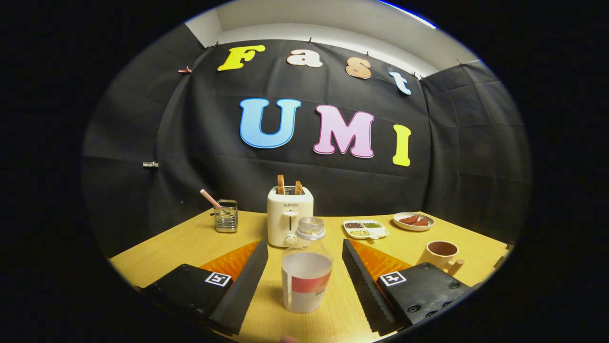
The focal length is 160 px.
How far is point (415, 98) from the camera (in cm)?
88.1
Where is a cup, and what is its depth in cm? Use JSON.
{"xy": [225, 212], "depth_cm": 40.0}
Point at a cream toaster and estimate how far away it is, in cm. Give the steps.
Position in the image: (288, 206)
Endpoints: (267, 216), (312, 216)
Size in pixels = 312 - 267 = 45 px
Physical size ≈ 10.9 cm
Distance = focal length × physical size / size in pixels = 160 × 10.9 / 45 = 38.8 cm
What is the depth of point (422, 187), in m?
0.909
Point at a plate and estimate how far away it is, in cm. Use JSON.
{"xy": [405, 215], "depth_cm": 61.3}
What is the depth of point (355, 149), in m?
0.773
